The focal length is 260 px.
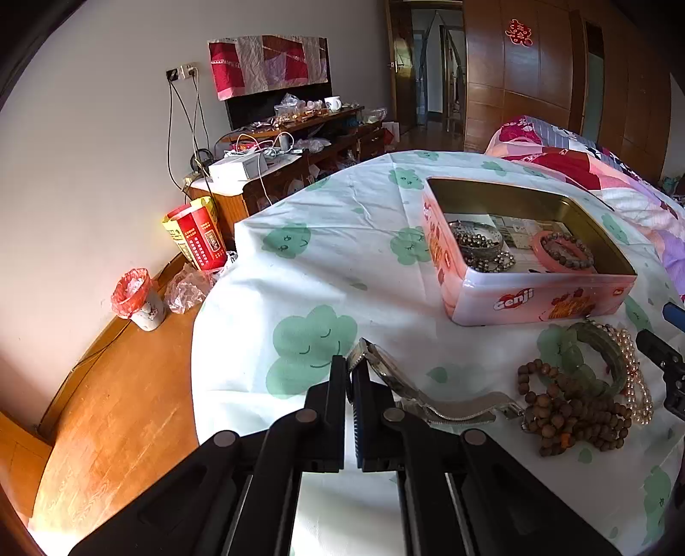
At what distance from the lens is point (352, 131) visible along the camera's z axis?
1.520 meters

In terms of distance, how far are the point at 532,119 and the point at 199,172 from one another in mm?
2090

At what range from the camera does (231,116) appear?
1032 millimetres

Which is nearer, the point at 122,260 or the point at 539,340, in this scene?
the point at 539,340

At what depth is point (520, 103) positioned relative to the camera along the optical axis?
5.791ft

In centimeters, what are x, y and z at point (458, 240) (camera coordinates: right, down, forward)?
(10.6, -5.0, 22.8)

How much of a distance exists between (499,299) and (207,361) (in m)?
0.208

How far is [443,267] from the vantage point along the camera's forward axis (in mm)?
185

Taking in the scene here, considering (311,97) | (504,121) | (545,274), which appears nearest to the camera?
(545,274)

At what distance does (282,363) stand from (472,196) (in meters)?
0.252

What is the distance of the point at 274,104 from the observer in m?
1.199

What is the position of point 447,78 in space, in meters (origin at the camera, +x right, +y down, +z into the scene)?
(1.703, -3.610, 3.033)

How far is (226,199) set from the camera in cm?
103.5

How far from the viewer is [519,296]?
0.147 m

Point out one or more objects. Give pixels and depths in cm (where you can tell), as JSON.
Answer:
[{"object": "silver wristwatch", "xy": [428, 400], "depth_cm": 12.9}, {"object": "wooden floor", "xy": [107, 427]}, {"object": "cluttered sideboard", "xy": [274, 149], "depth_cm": 109.3}]

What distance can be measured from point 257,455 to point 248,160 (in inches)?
41.85

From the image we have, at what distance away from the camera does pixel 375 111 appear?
157.6 centimetres

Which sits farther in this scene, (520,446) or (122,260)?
(122,260)
